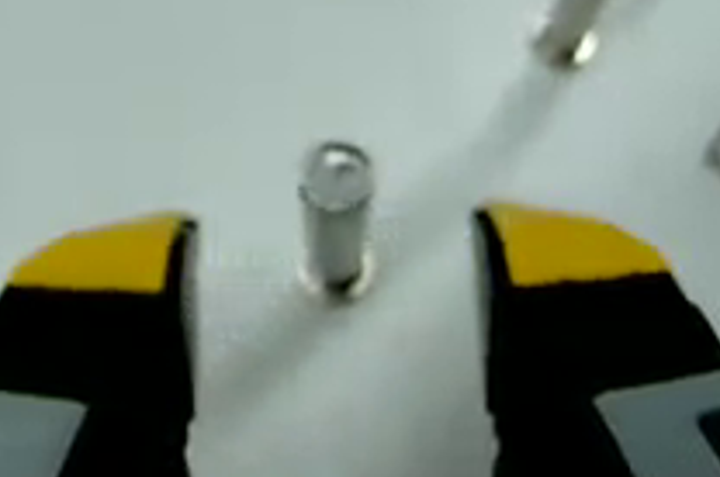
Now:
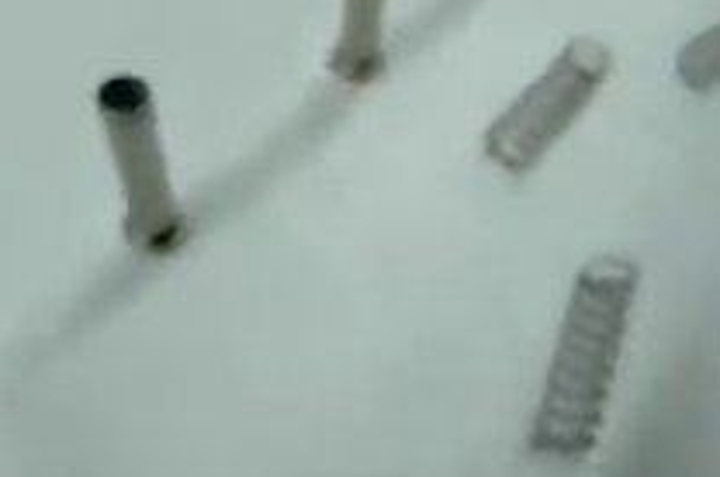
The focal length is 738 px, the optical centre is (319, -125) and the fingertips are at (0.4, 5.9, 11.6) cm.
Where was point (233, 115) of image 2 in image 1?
[429, 114]
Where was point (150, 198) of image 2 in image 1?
[338, 245]
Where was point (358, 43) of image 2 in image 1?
[570, 27]
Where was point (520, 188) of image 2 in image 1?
out of view
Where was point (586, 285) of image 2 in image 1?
out of view
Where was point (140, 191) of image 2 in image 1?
[327, 235]
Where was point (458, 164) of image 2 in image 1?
[679, 177]
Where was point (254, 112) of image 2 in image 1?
[452, 109]
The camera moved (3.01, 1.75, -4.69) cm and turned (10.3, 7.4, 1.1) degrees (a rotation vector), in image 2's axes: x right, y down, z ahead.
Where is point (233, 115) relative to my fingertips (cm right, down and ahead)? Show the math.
Match in image 1: (429, 114)
Lens distortion: small
With the camera's turn undone = (429, 114) rotated by (-10.3, -7.4, -1.1) degrees = (344, 266)
Disparity in y = 266 - 115 = 151 px
Pixels from centre = 266 - (-125) = 391 px
Depth = (focal length * move down - pixels from centre * move ahead) / disparity = (738 * 1.75 - 391 * (-4.69)) / 151 = (1291.5 - (-1833.79)) / 151 = 3125.29 / 151 = 20.7 cm
Right of the camera ≈ -2.5 cm
Down from the camera ≈ 7.0 cm
From the fingertips = (right, down, depth) - fingertips = (-2.5, 7.0, 20.7) - (0.4, 5.9, 11.6) = (-2.9, 1.1, 9.1) cm
Between the fingers? no
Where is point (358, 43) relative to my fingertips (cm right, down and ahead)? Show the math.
Match in image 1: (570, 27)
Lens distortion: too large to triangulate
Estimated depth ≈ 21.4 cm
Right of the camera = (x - centre x) * depth / focal length = (358 - 319) * 21.4 / 738 = 1.1 cm
Down from the camera = (y - centre y) * depth / focal length = (43 - (-125)) * 21.4 / 738 = 4.9 cm
From the fingertips = (right, down, depth) - fingertips = (1.1, 4.9, 21.4) - (0.4, 5.9, 11.6) = (0.7, -1.0, 9.8) cm
Between the fingers? no
